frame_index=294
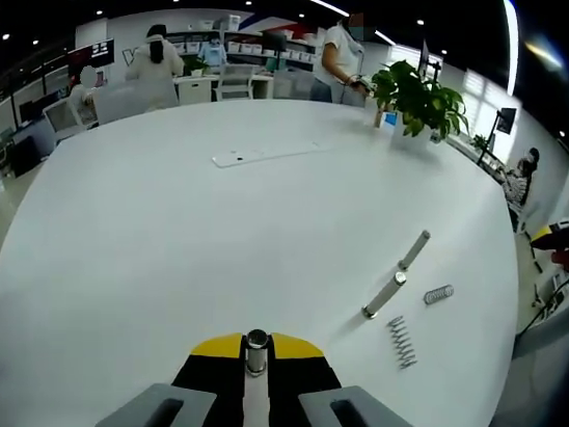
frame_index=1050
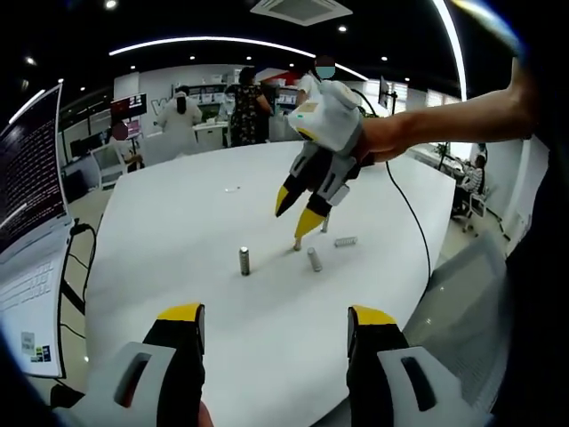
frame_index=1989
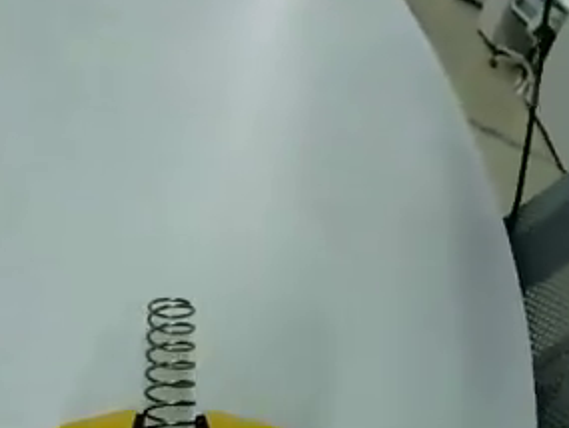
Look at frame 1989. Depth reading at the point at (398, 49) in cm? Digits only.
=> 34.8
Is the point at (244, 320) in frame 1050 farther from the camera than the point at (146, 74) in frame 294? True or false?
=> False
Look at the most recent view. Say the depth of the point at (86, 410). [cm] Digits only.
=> 11.0
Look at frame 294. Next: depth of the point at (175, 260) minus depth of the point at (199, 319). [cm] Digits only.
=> 4.3
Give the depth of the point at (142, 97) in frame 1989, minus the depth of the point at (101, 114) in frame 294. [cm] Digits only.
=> -44.3
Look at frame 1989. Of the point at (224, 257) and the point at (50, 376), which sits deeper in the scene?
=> point at (224, 257)
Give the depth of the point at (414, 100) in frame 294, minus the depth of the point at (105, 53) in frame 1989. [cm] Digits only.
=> 32.7
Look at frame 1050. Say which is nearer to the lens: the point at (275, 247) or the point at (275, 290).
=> point at (275, 290)
